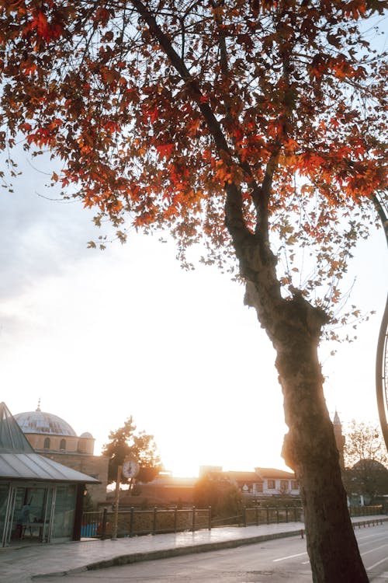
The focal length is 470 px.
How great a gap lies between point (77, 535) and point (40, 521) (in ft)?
6.35

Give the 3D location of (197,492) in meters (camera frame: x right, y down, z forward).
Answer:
(0.27, 15.78, 37.06)

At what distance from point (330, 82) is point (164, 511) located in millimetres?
21586

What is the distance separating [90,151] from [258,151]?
3.53 meters

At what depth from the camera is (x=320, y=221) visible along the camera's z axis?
38.3ft

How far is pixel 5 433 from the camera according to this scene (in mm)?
19297

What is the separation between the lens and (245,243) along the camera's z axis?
7.34 metres

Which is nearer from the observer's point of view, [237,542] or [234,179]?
[234,179]

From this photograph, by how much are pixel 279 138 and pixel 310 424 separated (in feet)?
14.4

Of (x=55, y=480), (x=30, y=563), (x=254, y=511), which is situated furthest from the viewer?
(x=254, y=511)

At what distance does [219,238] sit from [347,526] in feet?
28.8

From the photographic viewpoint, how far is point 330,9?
632 centimetres

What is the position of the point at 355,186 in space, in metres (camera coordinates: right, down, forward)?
(2.90, -1.89, 8.49)

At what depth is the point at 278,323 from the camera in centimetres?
646

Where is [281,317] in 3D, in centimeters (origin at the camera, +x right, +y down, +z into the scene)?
(120, 36, 648)

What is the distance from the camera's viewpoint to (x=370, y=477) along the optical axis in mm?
68062

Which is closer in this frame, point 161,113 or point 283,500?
point 161,113

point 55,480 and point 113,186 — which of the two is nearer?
point 113,186

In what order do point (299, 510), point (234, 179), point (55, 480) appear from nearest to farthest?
point (234, 179)
point (55, 480)
point (299, 510)

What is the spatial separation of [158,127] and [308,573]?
11.0m

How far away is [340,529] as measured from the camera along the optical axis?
209 inches

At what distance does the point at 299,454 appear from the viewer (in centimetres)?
573

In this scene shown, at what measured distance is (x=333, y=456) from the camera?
570 centimetres
